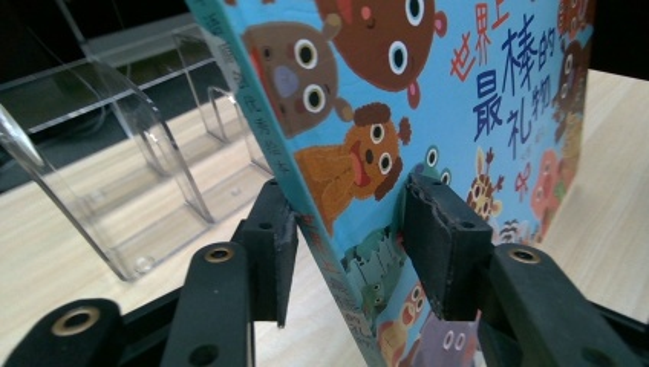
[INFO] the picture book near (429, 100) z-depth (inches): 3.9
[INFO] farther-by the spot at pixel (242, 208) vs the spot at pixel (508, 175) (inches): 5.0
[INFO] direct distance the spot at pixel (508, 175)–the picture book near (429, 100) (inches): 4.4
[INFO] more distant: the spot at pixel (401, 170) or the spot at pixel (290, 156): spot at pixel (401, 170)
